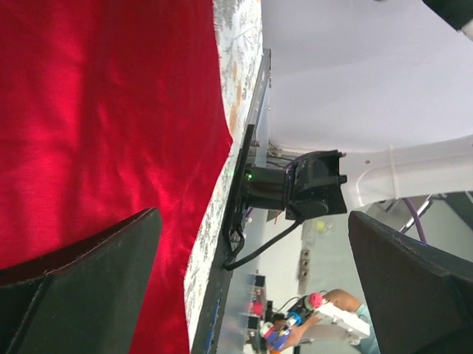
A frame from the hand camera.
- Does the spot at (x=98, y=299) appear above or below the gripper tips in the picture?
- The spot at (x=98, y=299) appears below the gripper tips in the picture.
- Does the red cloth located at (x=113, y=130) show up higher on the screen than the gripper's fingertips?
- Yes.
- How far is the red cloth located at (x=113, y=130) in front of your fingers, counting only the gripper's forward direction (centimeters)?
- Looks like 2.1 cm.
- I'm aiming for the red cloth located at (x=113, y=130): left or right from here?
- Left.
